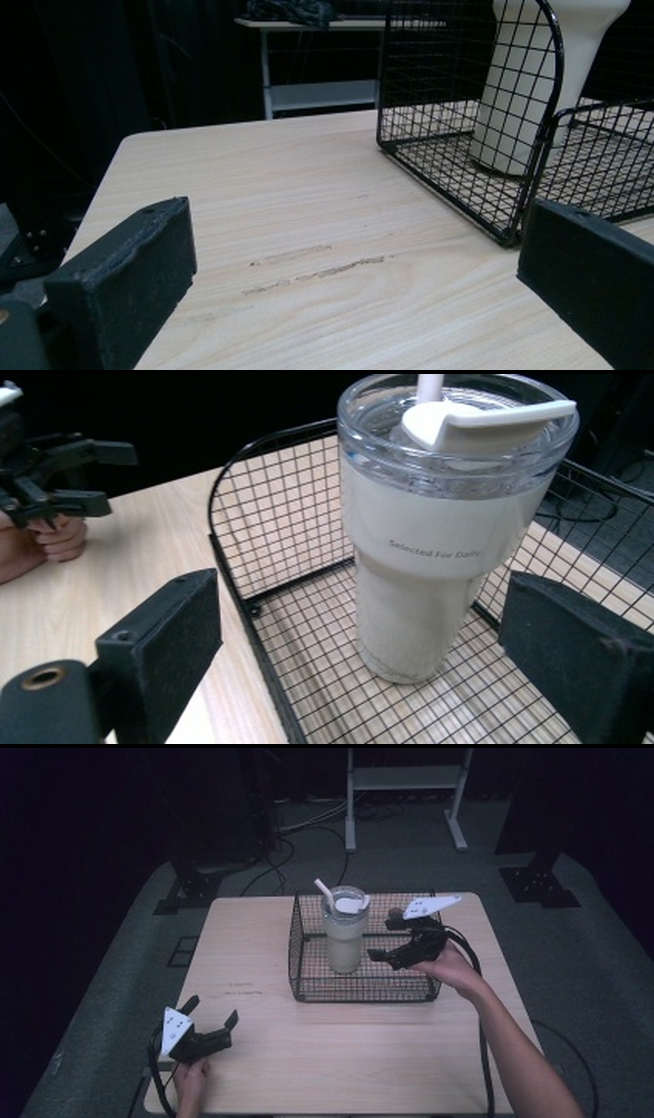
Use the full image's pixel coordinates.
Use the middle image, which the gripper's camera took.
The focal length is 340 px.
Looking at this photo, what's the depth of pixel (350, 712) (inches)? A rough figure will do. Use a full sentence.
From the lens, pixel (350, 712) is about 10 inches away.
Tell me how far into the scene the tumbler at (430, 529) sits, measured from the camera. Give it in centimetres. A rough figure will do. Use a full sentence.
The camera sees the tumbler at (430, 529) at a depth of 14 centimetres.
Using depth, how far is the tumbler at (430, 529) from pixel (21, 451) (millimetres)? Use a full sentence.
The straight-line distance between the tumbler at (430, 529) and pixel (21, 451) is 398 millimetres.
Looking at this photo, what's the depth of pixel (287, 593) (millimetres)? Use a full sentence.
Pixel (287, 593) has a depth from the camera of 345 millimetres.
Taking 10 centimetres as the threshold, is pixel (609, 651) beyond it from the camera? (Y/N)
N
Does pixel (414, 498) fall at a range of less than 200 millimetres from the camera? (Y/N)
Y
